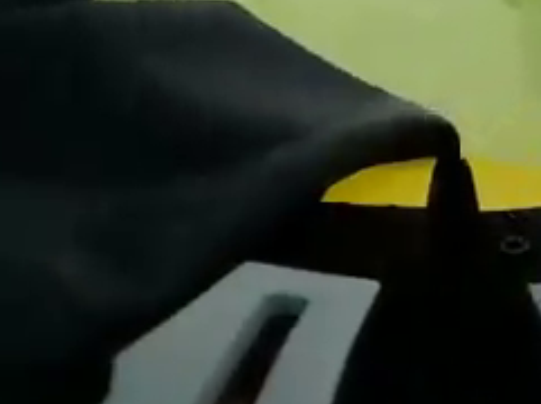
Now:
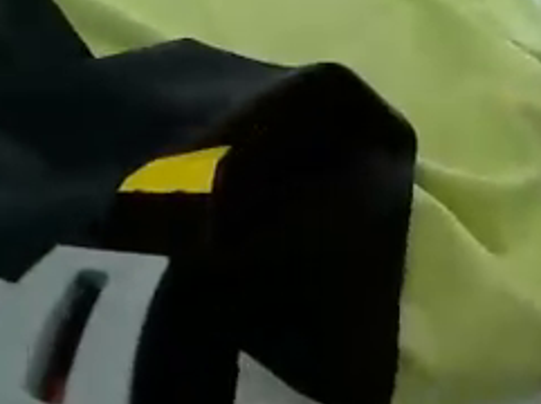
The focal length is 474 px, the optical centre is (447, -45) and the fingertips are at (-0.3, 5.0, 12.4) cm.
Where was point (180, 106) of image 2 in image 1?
[203, 116]
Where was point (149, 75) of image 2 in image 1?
[157, 49]
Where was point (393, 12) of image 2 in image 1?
[496, 19]
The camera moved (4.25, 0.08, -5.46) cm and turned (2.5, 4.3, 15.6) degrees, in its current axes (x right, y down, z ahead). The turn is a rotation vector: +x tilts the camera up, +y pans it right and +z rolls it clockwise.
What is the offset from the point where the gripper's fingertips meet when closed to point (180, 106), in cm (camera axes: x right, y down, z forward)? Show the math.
In image 1: (203, 116)
Lens distortion: large, but it has little effect on this depth
Without the rotation = (203, 116) rotated by (-2.5, -4.3, -15.6) degrees = (211, 215)
Parallax in y = 215 - 106 = 109 px
Pixels from centre = 215 - (-45) = 260 px
Depth = (focal length · move down - pixels from centre · move ahead) / parallax = (474 · 0.08 - 260 · (-5.46)) / 109 = (37.92 - (-1419.6)) / 109 = 1457.52 / 109 = 13.4 cm
Right of the camera ≈ -8.9 cm
Down from the camera ≈ 5.0 cm
From the fingertips = (right, down, depth) - fingertips = (-8.9, 5.0, 13.4) - (-0.3, 5.0, 12.4) = (-8.6, 0.0, 1.0) cm
Would the fingertips close on that exact spot? no
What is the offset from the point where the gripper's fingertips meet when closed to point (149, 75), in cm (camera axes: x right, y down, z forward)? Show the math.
In image 1: (157, 49)
Lens distortion: large, but it has little effect on this depth
Without the rotation = (157, 49) rotated by (-2.5, -4.3, -15.6) degrees = (144, 160)
Parallax in y = 160 - 75 = 85 px
Pixels from centre = 160 - (-45) = 205 px
Depth = (focal length · move down - pixels from centre · move ahead) / parallax = (474 · 0.08 - 205 · (-5.46)) / 85 = (37.92 - (-1119.3)) / 85 = 1157.22 / 85 = 13.6 cm
Right of the camera ≈ -10.3 cm
Down from the camera ≈ 4.1 cm
From the fingertips = (right, down, depth) - fingertips = (-10.3, 4.1, 13.6) - (-0.3, 5.0, 12.4) = (-10.0, -0.9, 1.2) cm
Would the fingertips close on that exact spot? no
